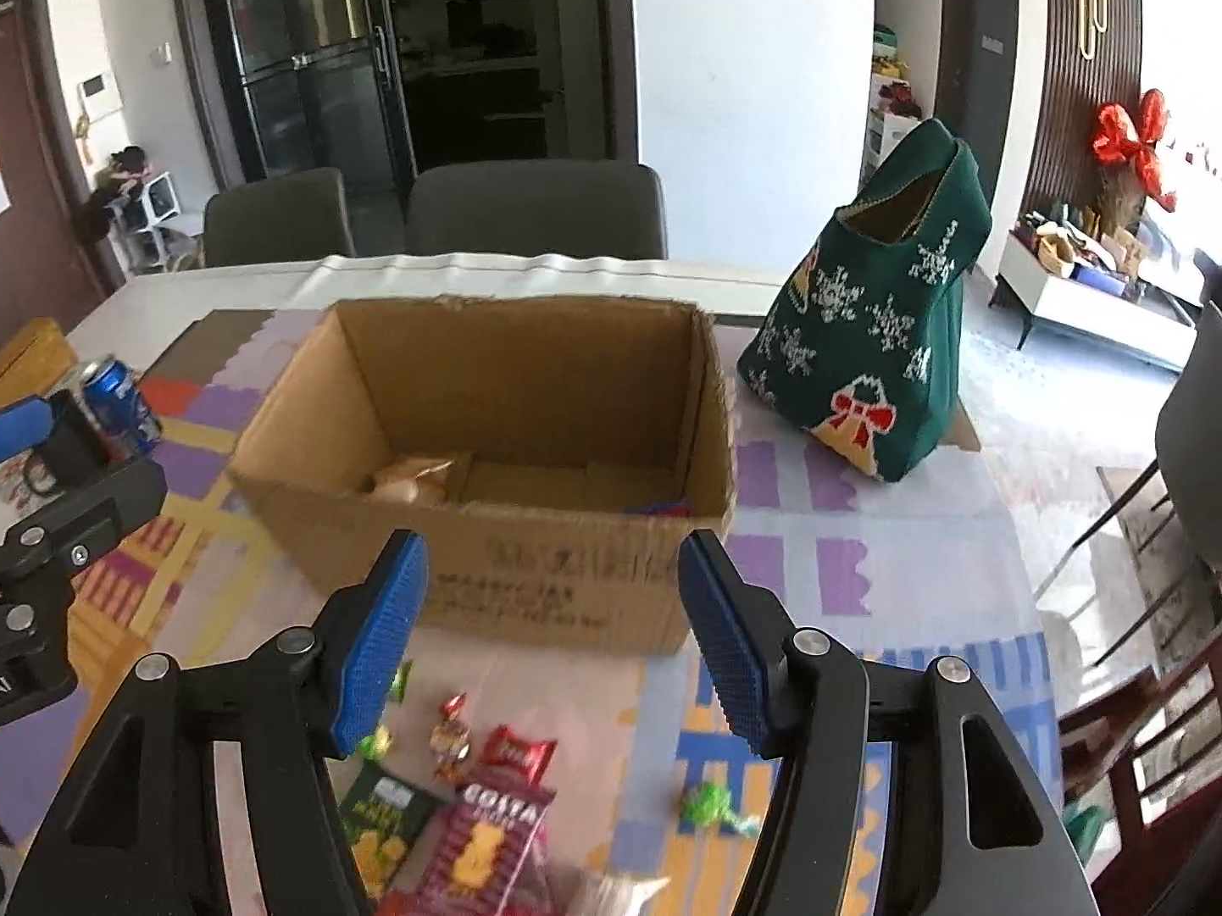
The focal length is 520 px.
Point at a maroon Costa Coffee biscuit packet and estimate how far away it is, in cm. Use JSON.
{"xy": [495, 837], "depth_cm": 18.6}
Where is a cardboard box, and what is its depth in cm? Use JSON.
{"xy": [585, 408], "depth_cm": 34.1}
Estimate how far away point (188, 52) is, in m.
1.213
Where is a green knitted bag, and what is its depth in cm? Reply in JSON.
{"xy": [852, 355], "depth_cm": 31.3}
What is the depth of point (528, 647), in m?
0.289
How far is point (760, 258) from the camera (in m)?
1.349
